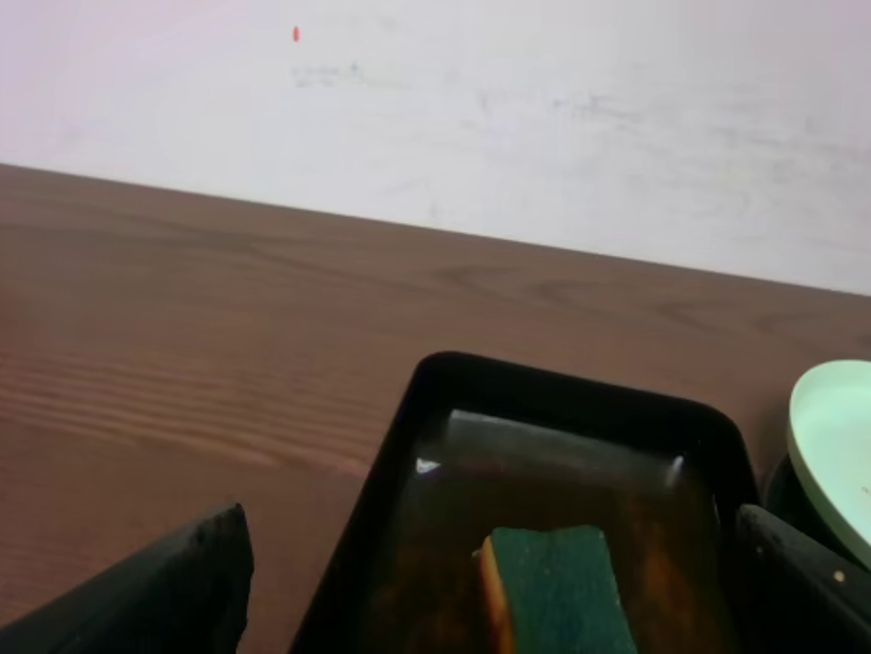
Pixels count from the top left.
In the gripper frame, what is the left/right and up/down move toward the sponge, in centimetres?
2.6 right, 12.5 down

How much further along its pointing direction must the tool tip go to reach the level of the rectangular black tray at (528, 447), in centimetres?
21.5

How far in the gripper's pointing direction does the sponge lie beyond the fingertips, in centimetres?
10.0

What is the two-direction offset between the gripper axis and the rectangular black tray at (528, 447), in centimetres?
2.5 right, 14.8 down

